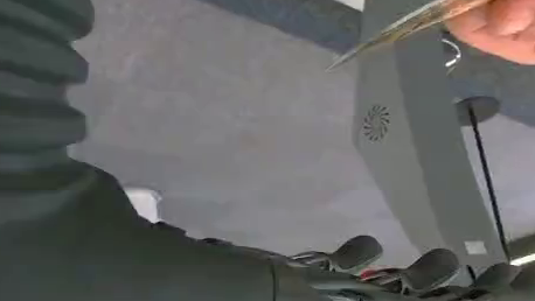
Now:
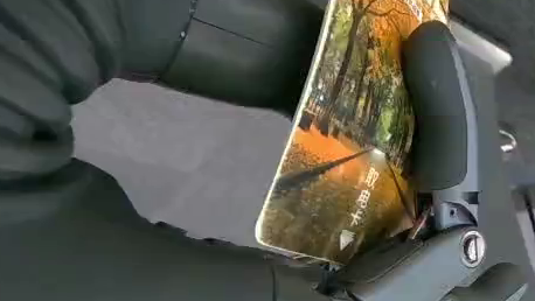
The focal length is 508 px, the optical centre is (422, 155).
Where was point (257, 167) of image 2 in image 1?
[196, 77]
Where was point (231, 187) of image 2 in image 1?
[170, 99]
